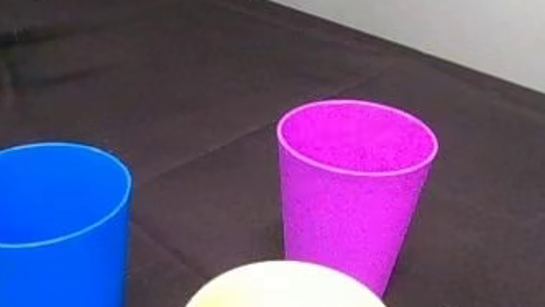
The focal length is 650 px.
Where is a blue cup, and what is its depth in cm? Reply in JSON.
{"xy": [35, 214], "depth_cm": 25.3}
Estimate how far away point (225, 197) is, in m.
0.364
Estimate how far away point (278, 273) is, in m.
0.173
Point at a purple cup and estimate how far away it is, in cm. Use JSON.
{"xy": [334, 179], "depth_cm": 23.5}
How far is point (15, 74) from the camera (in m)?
0.494
